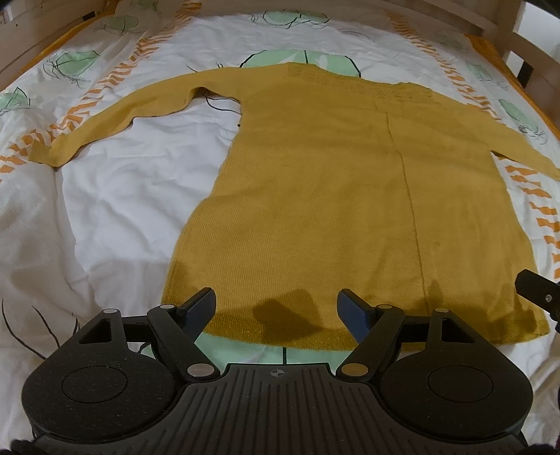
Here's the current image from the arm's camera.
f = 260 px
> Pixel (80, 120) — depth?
The camera is 32.5 centimeters from pixel (80, 120).
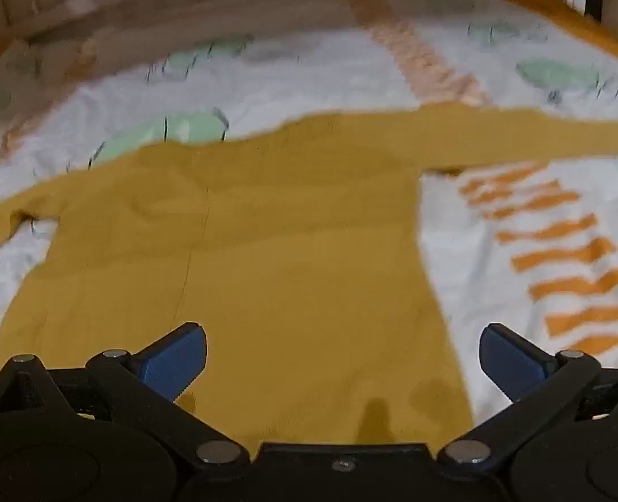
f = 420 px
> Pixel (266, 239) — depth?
The camera is 40.0 centimeters from pixel (266, 239).
